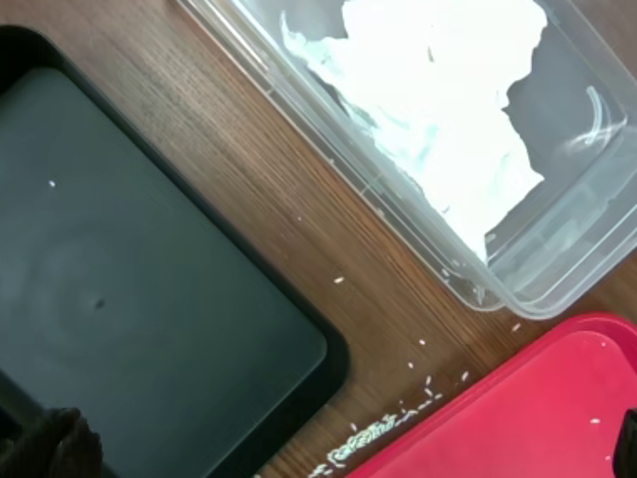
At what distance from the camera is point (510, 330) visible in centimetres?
35.5

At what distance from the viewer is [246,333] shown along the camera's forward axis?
0.34m

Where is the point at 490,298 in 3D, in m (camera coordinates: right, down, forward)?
(0.114, 0.039, 0.351)

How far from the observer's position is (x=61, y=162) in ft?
1.09

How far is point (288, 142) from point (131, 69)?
0.10m

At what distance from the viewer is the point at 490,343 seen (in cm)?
35.4

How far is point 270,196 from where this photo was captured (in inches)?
13.48

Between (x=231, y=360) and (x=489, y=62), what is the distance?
246 mm

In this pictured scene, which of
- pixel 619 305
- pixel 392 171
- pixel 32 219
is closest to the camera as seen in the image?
pixel 392 171

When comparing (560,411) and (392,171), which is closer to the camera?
(392,171)

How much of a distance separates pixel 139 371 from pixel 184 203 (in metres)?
0.11

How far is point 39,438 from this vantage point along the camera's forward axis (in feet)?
0.27

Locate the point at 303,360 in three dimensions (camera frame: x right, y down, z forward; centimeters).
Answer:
(-0.9, 7.6, 34.3)

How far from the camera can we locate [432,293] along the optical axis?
350mm

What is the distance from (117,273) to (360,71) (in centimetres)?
18.9

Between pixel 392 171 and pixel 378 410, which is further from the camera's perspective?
pixel 378 410

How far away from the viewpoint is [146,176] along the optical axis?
33.5 centimetres

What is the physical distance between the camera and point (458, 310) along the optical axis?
1.154 ft

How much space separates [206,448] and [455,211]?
0.21 m

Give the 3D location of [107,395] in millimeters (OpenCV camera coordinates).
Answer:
(-127, 95, 336)

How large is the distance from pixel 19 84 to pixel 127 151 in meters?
0.07

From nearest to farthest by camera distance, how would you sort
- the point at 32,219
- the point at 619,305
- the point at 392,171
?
the point at 392,171
the point at 32,219
the point at 619,305

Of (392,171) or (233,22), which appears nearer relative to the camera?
(392,171)
